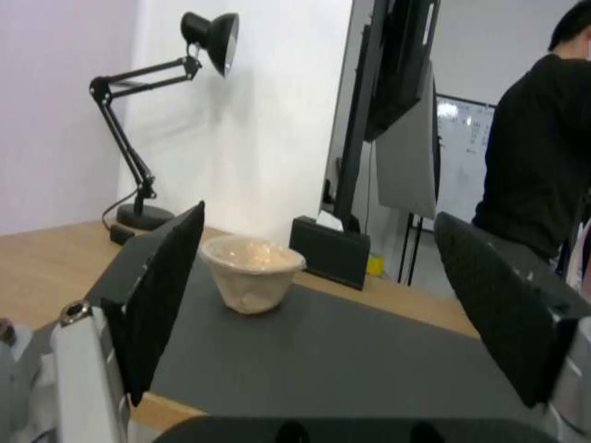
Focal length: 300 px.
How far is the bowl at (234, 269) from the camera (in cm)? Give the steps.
True size: about 14.3 cm
Opposite edges: (202, 257), (288, 289)
Size in the image = sqrt((288 - 202)^2 + (289 - 257)^2) = 92 px
Distance = focal length * true size / size in the image = 300 * 14.3 / 92 = 46.6 cm
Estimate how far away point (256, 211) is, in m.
0.955
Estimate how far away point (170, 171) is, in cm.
98.8
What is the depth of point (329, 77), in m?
0.904
